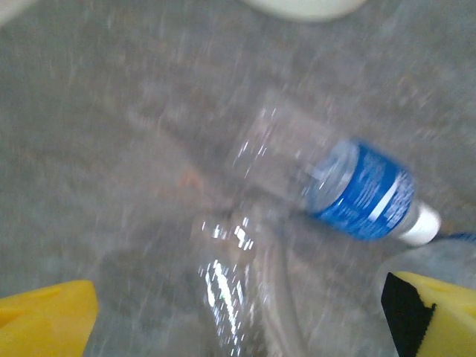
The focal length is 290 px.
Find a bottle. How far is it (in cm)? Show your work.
Position in the image: (331, 175)
Endpoints: (244, 128), (434, 235)
Apparent size = sqrt((434 - 244)^2 + (235 - 128)^2) = 218 px
Actual size ≈ 16.2 cm
Distance from the camera = focal length * actual size / apparent size = 290 * 16.2 / 218 = 21.6 cm
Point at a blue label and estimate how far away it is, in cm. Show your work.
Position in the image: (372, 204)
Endpoints: (347, 232), (392, 161)
Apparent size = sqrt((392 - 347)^2 + (232 - 161)^2) = 84 px
Actual size ≈ 5.6 cm
Distance from the camera = focal length * actual size / apparent size = 290 * 5.6 / 84 = 19.3 cm
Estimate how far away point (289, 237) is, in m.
0.230
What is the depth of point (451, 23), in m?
0.322
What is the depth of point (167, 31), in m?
0.236
